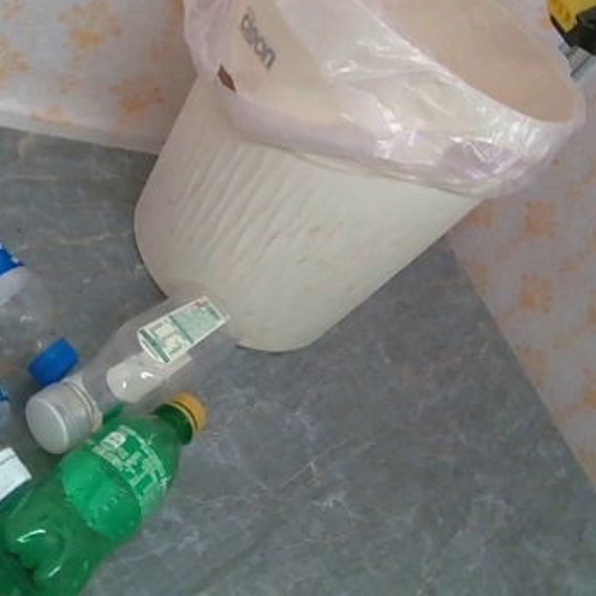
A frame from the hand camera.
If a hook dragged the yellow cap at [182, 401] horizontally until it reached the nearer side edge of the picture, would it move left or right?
left
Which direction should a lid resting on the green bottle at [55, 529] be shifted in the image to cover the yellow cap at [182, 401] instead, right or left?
right
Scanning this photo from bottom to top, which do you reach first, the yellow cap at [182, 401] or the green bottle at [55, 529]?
the green bottle
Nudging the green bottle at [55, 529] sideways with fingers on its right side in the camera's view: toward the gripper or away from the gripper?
away from the gripper
